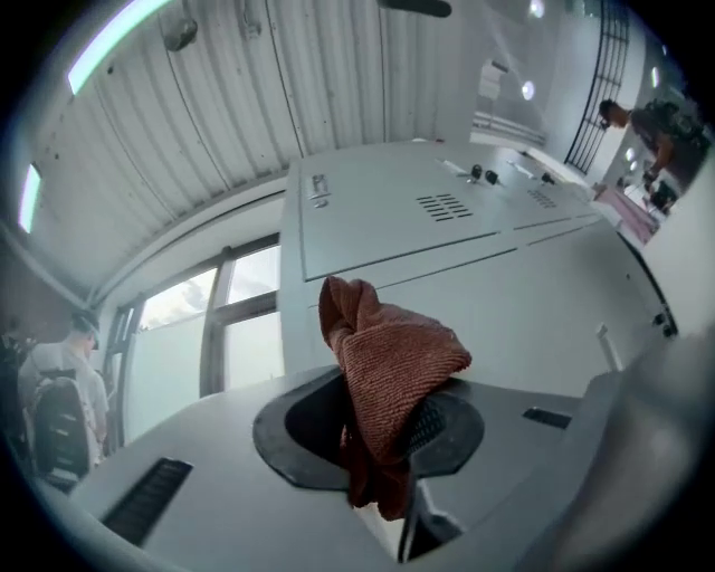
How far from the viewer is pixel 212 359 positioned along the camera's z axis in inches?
30.11

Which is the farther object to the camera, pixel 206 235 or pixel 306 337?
pixel 206 235

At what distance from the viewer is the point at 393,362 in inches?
2.76

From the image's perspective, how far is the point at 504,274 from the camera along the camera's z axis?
147 mm

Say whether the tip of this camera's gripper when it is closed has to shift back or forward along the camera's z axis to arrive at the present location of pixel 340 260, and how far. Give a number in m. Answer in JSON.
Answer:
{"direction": "forward", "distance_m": 0.066}

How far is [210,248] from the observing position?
1.271 metres

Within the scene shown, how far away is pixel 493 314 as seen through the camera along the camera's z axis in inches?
4.98

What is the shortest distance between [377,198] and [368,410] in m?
0.258

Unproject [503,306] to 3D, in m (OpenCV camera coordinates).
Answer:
(0.134, 0.021, 0.129)

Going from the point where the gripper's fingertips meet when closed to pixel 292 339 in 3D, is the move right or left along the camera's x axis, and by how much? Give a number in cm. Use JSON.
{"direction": "left", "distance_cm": 6.5}

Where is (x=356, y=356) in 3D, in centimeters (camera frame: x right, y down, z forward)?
(-0.1, 3.4, 7.5)

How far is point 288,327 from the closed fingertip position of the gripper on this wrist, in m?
0.078

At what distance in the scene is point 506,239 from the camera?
17.4 cm

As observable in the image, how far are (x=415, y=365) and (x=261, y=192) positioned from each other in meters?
1.568

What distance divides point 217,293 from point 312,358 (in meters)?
1.338

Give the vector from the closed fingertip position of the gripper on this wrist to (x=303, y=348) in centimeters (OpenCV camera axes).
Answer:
(-5.4, -0.1, 2.0)

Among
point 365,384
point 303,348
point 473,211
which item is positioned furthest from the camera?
point 473,211

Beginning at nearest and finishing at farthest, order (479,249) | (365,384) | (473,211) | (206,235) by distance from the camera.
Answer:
(365,384) → (479,249) → (473,211) → (206,235)

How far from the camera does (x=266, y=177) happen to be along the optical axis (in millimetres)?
1197

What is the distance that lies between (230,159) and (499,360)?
186.3cm

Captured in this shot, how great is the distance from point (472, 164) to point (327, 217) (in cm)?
38.8

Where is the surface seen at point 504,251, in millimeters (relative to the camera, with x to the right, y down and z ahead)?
(174, -39, 164)

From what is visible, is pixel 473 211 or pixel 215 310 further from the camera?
pixel 215 310

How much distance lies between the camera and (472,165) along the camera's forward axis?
1.020 feet

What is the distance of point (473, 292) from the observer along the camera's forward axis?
0.462 feet

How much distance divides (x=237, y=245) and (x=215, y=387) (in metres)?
1.197

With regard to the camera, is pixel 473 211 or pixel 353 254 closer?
pixel 353 254
